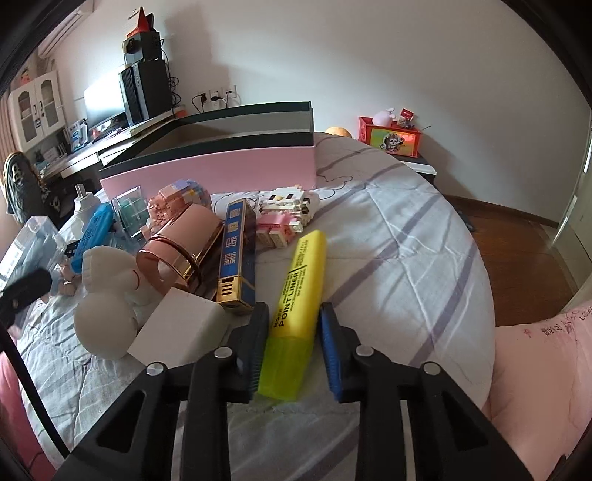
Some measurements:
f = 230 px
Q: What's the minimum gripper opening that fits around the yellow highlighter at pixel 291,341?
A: 2.0 cm or so.
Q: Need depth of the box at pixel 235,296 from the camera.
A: 11.5 cm, roughly.
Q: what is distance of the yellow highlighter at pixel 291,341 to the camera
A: It's about 9.5 cm away.
